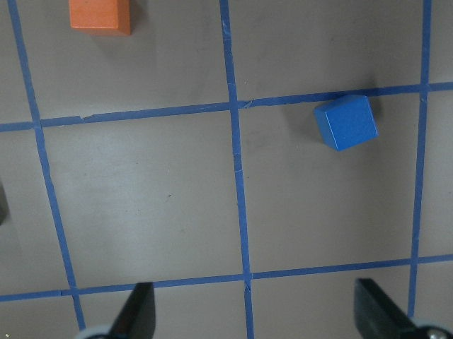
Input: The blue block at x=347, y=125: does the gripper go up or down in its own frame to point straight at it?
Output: You'd move up.
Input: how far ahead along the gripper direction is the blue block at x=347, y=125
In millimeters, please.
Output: Estimated 217 mm.
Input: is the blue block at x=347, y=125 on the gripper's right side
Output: yes
